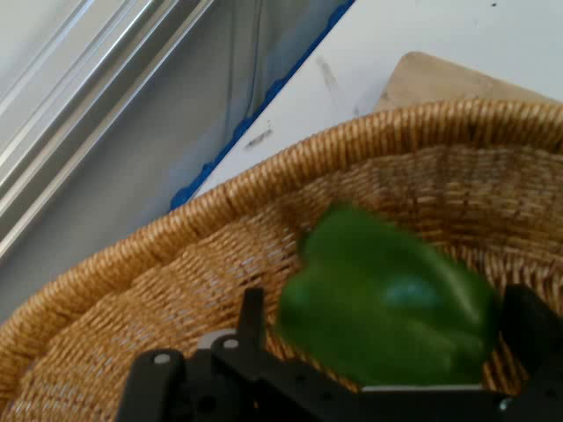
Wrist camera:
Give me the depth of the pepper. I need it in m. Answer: 0.193
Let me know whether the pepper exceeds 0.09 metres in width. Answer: No
